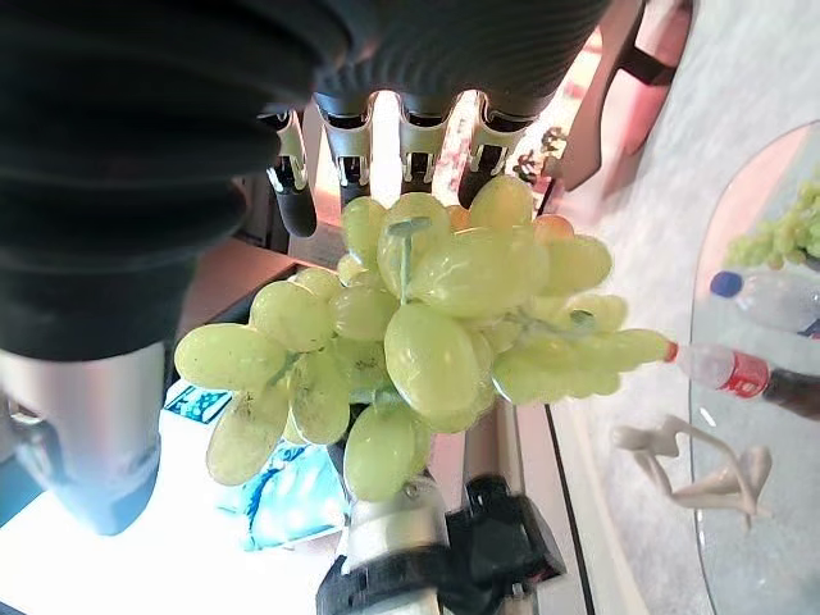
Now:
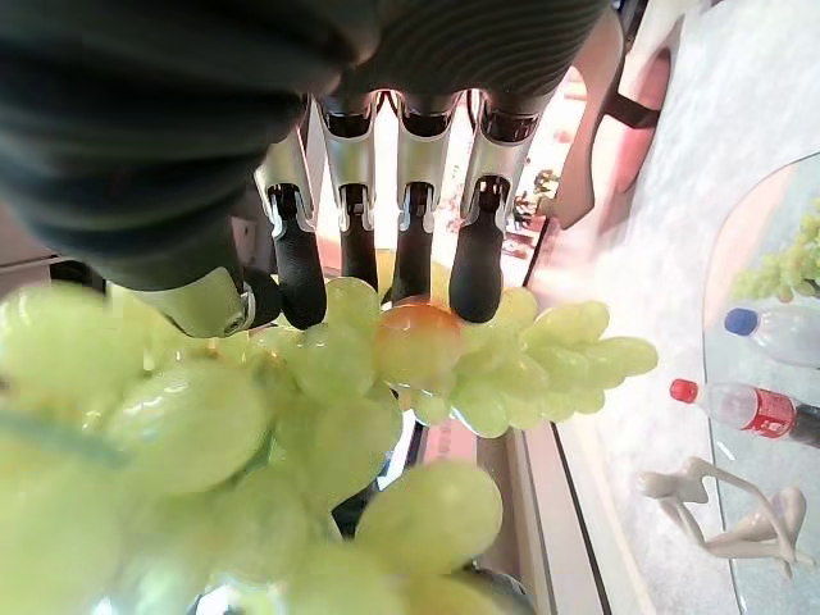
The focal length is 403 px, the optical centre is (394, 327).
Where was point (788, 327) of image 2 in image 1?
[771, 291]
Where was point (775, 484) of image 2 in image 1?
[745, 443]
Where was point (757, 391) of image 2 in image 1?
[736, 354]
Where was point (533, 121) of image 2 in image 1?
on the gripper
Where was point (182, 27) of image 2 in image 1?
on the gripper
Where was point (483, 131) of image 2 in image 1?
on the gripper
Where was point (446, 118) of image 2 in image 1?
on the gripper
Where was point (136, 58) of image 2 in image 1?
on the gripper
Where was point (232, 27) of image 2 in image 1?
on the gripper
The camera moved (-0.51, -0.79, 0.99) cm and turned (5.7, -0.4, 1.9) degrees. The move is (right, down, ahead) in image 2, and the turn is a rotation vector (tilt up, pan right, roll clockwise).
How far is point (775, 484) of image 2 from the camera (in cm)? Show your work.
Match in image 1: (745, 443)
Lens distortion: small
Corrected for the turn = (745, 443) rotated by (-5.7, 0.4, -1.9) degrees = (766, 476)
Parallax in x = 766 - 775 = -9 px, too small to triangulate
Depth: about 54.4 cm
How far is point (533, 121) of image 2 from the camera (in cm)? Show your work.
Match in image 1: it moves with the camera, so can't triangulate
Depth: about 8.7 cm
